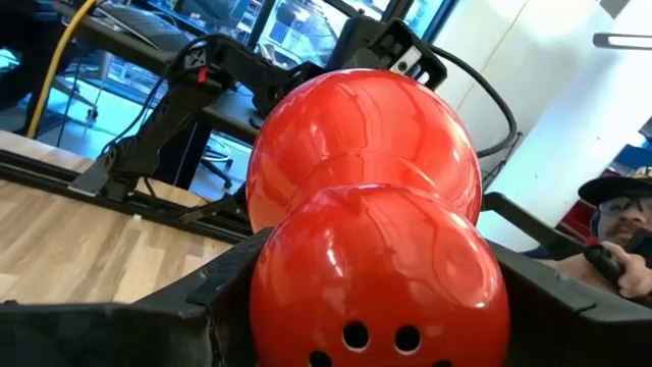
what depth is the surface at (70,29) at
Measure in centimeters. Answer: 76.6
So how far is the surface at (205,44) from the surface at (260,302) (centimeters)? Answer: 49.9
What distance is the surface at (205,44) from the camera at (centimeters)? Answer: 48.0
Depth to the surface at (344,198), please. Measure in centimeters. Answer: 7.5
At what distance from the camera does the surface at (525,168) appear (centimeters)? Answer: 231.7
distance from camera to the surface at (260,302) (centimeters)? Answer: 7.1
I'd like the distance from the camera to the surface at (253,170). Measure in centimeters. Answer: 12.1
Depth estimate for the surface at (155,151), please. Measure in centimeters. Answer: 63.8
